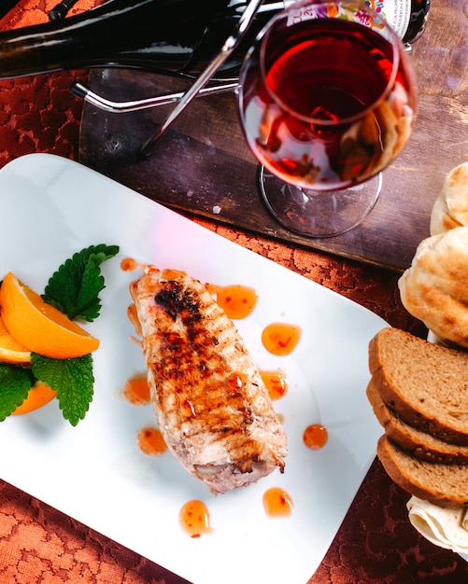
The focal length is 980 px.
### How far from the camera would you say the orange slice at x=35, y=398 is? Answer in cm.
64.1

### Measure the grilled meat roll at x=205, y=383 to the green mint leaf at x=79, y=283, straight line. Answer in cm.
11.3

### Estimate how far the wine glass base at x=319, y=205 lies from the red sauce drizzle at x=234, y=299 in the physical scene. Answer in cm.
8.5

### What distance is the grilled meat roll at x=205, y=383 from the camera at? Answer in cm.
60.8

### How far off is the wine glass base at x=319, y=205 from whoever took this picture? Answer in cm.
66.0

